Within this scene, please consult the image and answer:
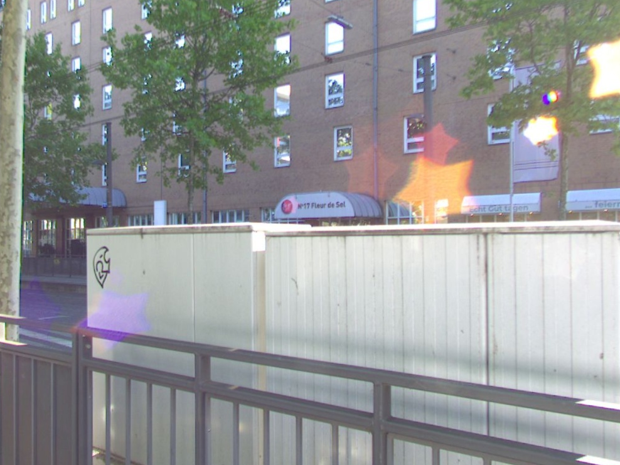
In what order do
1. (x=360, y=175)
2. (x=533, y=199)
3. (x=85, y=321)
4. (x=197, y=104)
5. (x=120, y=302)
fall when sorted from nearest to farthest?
1. (x=85, y=321)
2. (x=120, y=302)
3. (x=197, y=104)
4. (x=533, y=199)
5. (x=360, y=175)

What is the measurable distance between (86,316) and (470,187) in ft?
66.0

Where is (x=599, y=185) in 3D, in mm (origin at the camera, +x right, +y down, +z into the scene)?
(11052, -1772, 26840)

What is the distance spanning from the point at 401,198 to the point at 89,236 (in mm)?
28926

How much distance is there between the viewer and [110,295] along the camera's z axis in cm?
1940

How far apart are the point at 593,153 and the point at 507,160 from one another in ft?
10.3

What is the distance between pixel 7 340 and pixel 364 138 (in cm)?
2534

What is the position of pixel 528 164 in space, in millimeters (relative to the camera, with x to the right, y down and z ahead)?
(7481, -2310, 23741)

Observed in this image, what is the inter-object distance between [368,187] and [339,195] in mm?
2874

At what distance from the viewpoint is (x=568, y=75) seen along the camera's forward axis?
48.6ft

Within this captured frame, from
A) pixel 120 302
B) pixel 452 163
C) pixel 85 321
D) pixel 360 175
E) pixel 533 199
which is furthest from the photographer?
pixel 360 175

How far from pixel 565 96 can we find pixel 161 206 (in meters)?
29.4

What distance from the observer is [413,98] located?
31058 millimetres

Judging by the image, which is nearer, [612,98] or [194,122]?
[612,98]

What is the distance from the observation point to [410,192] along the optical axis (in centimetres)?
3109

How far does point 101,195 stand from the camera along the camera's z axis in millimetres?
23800

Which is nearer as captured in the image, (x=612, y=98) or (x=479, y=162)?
(x=612, y=98)

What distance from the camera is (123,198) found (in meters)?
42.5

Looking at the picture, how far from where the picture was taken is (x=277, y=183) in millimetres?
35256

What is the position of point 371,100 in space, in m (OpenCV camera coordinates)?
(2.94, -6.41, 32.27)

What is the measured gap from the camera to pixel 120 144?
4297 centimetres

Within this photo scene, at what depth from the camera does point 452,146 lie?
98.3ft

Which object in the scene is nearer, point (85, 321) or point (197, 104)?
point (85, 321)
